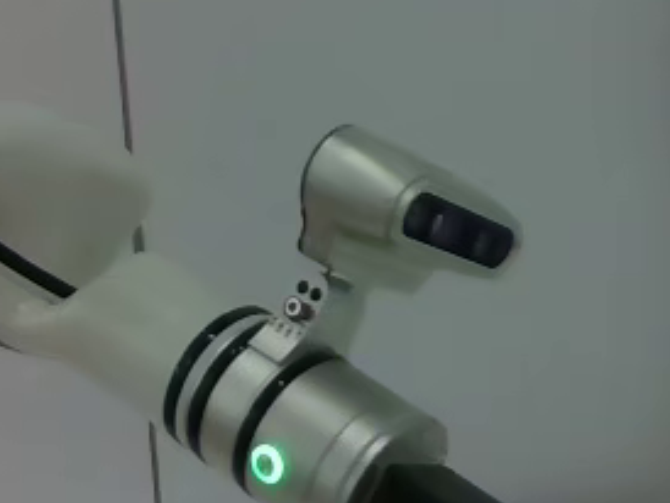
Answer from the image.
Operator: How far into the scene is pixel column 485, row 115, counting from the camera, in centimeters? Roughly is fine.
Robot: 91
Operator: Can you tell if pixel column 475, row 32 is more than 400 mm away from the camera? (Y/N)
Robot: Y.
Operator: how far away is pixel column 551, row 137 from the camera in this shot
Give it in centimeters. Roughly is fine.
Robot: 93
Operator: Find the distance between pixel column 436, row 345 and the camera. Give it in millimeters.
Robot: 908
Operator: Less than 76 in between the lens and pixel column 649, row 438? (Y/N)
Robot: Y.
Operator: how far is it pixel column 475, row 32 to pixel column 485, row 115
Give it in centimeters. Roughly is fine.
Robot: 5
